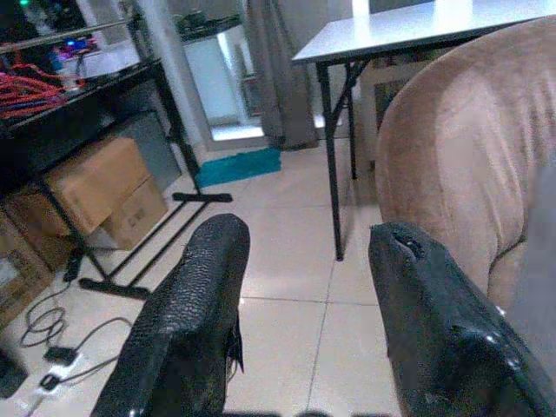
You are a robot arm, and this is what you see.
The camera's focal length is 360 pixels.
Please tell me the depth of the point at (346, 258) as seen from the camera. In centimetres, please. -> 122.2 cm.
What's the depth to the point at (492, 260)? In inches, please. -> 23.8 in.
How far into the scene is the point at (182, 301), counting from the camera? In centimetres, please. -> 6.3 cm.
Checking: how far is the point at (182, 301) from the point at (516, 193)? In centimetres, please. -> 70.1 cm.
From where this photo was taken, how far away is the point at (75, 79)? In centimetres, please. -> 133.3 cm.
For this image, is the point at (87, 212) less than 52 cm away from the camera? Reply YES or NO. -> NO.
